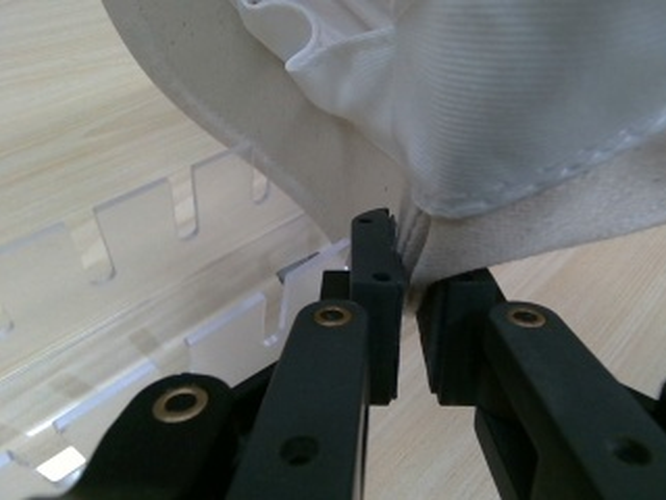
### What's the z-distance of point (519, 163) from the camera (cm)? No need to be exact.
7

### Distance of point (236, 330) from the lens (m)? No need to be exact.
0.16

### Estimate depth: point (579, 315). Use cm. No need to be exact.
24

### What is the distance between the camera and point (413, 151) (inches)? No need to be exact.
3

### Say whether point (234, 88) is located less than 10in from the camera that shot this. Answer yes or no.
yes

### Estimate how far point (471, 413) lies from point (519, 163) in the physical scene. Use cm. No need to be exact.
16

